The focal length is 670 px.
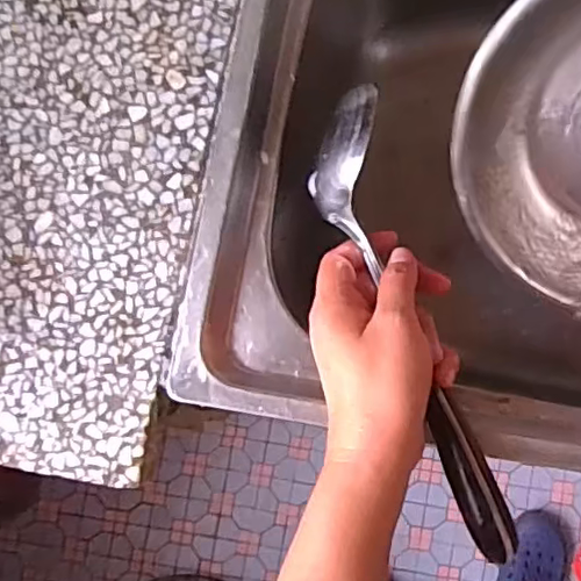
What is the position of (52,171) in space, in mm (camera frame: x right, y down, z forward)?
(-146, -74, 463)

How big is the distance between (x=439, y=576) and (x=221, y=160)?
0.942 meters

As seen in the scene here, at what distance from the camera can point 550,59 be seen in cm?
46.2

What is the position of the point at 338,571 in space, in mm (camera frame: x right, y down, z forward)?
(23, 131, 308)

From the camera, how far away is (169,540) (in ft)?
4.014

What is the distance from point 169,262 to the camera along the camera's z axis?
17.49 inches

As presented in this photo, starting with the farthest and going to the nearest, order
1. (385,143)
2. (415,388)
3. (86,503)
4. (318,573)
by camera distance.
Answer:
(86,503) > (385,143) > (415,388) > (318,573)

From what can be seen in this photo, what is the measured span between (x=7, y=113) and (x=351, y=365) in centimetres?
28.4

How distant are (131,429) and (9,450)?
7.6 cm

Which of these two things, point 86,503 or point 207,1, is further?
point 86,503

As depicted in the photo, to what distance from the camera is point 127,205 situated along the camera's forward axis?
45.3cm

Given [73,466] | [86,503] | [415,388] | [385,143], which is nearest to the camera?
[415,388]

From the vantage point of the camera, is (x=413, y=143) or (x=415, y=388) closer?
(x=415, y=388)

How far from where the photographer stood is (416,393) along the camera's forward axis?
0.342 meters

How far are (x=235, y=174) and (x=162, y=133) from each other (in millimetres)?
57

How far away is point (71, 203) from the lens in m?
0.458

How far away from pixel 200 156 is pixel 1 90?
13.3 cm

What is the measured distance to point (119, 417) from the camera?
43.8cm

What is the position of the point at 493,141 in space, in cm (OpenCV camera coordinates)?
(14.7, -10.8, 47.3)

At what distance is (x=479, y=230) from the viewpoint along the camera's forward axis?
18.60 inches

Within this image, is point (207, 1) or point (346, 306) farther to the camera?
point (207, 1)

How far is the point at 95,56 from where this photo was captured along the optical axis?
466 millimetres

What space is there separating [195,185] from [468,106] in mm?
184
